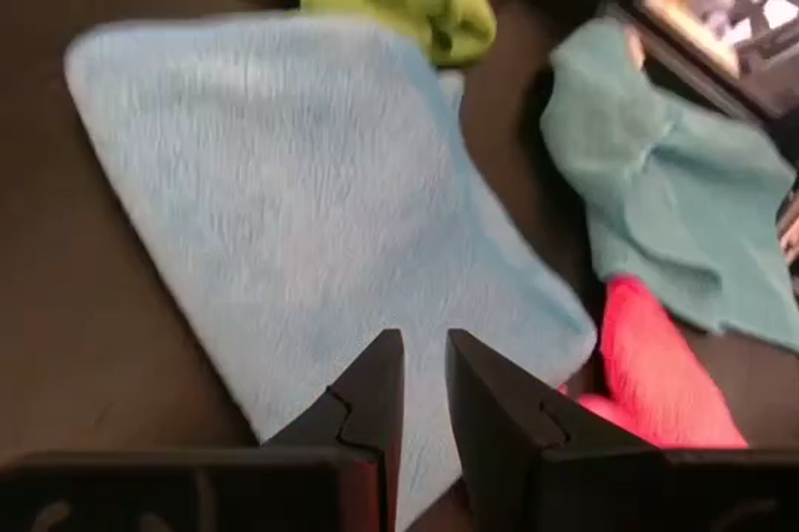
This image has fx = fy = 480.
Swinging the camera right or left would put the pink towel @ (666,405) farther from the centre of view. Which is it? left
To protect a centred gripper from the pink towel @ (666,405), on which side should a bumper pad go, right or left? right
